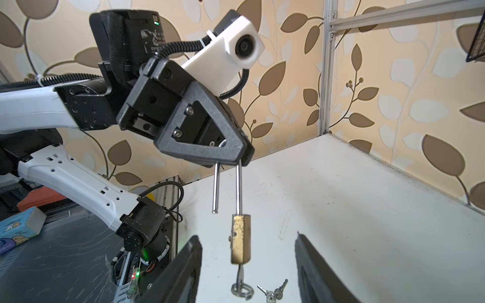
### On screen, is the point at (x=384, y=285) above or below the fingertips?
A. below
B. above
A.

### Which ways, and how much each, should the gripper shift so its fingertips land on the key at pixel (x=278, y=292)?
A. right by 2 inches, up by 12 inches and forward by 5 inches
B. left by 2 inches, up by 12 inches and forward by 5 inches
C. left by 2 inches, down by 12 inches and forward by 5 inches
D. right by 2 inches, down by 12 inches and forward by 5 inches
D.

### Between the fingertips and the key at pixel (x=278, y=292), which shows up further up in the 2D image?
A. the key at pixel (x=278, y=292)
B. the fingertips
B.

